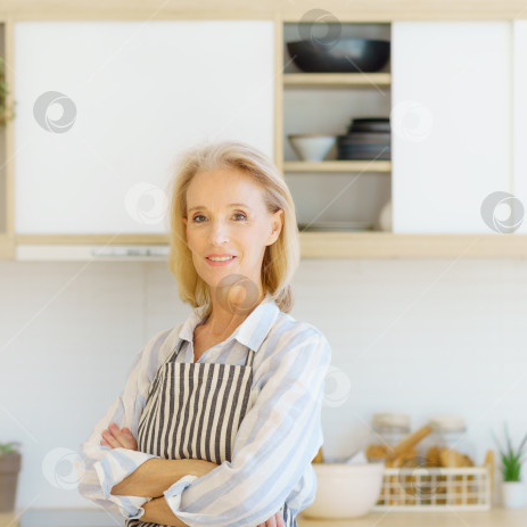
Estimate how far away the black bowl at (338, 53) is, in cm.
407.5
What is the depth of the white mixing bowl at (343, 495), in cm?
397.3
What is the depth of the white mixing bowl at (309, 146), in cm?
409.7
